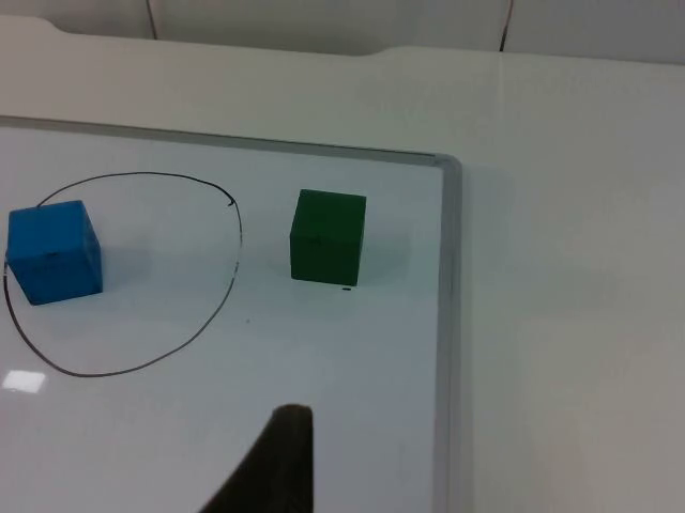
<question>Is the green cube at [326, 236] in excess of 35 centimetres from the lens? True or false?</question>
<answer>true</answer>
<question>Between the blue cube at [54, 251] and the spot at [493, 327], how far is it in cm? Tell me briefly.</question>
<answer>About 30.2 centimetres apart.</answer>
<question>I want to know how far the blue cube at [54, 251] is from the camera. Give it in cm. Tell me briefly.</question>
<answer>43.2 centimetres.</answer>
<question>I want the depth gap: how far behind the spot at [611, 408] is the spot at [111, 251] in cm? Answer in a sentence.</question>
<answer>The gap is 8.5 centimetres.</answer>
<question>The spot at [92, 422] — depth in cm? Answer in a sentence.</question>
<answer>It's roughly 40.7 centimetres from the lens.</answer>
